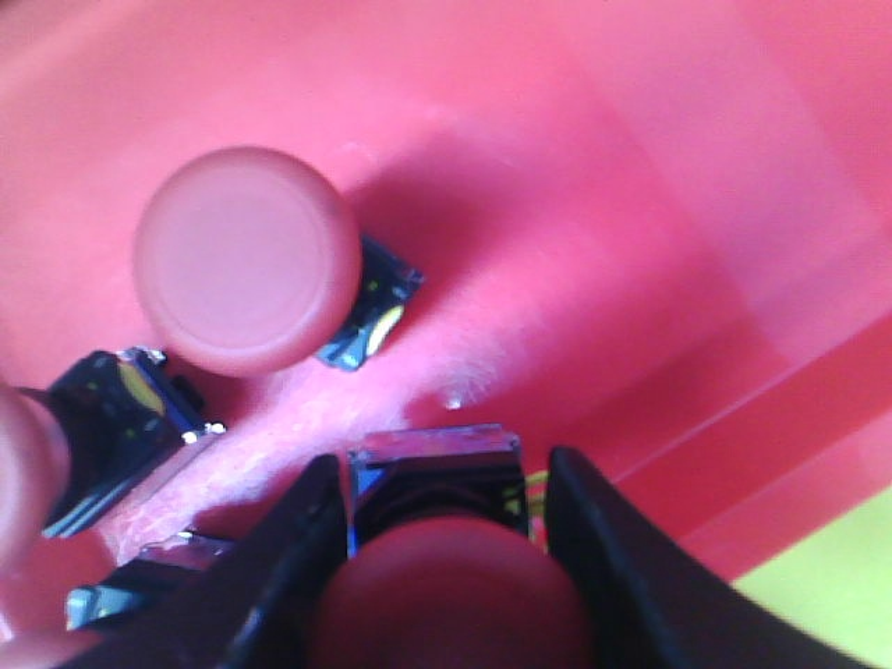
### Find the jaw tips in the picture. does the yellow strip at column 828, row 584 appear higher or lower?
Lower

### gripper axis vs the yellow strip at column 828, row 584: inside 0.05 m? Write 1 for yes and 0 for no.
0

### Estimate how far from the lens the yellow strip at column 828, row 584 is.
Around 0.179 m

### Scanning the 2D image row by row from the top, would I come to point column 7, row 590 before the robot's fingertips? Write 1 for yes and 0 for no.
0

